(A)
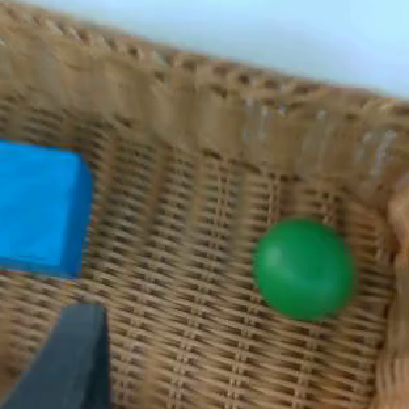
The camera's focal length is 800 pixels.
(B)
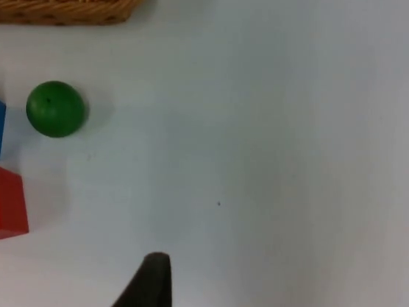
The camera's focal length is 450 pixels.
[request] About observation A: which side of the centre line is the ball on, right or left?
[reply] right
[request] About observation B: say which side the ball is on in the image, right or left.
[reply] left
